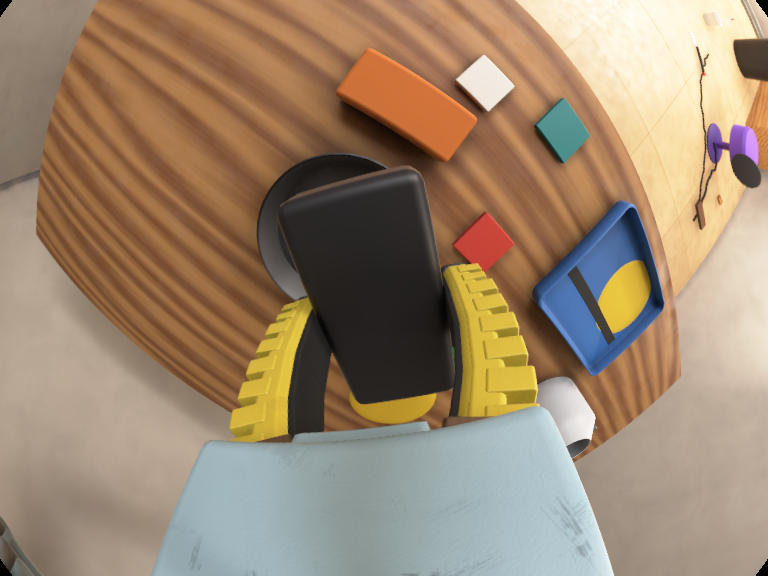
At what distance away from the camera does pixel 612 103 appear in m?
0.786

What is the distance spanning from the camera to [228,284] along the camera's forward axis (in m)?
0.345

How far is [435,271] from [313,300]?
0.053 meters

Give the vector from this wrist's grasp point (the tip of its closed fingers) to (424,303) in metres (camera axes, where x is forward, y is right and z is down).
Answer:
(-0.020, 0.018, -0.004)

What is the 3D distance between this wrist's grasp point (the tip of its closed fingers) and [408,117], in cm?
19.3

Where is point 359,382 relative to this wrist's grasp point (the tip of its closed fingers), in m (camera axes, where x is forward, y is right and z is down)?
(0.004, -0.013, 0.039)

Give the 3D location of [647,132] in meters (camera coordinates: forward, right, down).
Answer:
(0.817, 1.316, -0.777)

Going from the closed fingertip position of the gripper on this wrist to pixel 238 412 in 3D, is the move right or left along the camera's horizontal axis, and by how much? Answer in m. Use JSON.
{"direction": "left", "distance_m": 0.045}

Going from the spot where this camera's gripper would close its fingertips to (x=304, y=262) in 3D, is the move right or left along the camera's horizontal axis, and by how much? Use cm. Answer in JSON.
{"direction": "left", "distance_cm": 3.2}

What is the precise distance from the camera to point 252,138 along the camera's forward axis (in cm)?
25.9

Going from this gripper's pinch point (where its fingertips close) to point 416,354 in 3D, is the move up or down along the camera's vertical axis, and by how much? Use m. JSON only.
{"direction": "down", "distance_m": 0.022}

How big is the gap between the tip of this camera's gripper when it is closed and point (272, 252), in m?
0.212

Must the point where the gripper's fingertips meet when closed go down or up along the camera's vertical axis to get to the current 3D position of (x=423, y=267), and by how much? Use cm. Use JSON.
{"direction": "up", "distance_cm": 1.9}

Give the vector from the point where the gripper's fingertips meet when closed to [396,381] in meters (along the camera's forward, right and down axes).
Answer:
(0.004, 0.007, 0.039)

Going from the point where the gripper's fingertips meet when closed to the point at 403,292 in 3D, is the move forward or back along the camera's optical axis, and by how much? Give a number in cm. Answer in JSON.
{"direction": "back", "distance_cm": 2.2}

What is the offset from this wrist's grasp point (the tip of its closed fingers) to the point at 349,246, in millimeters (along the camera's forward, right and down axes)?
(-32, -13, -27)

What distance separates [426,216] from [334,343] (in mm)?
72

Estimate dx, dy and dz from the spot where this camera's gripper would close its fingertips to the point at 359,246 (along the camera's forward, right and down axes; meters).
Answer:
(-0.032, -0.009, -0.027)

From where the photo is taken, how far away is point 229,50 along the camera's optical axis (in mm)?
204

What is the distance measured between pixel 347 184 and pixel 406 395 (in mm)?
113
